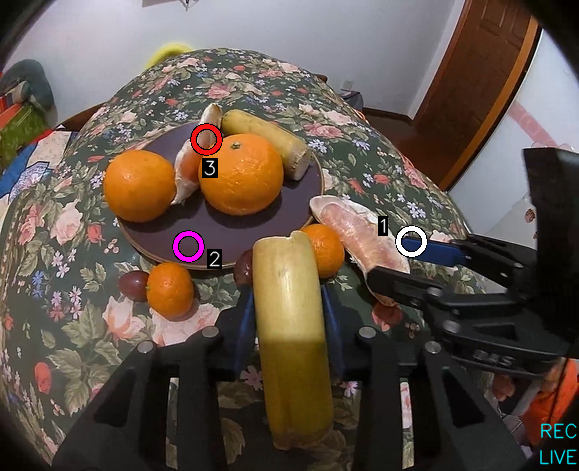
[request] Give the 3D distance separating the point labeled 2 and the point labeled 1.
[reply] roughly 176 mm
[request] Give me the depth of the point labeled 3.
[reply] roughly 171 mm
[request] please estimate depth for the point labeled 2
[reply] roughly 155 mm
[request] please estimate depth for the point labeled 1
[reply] roughly 164 mm
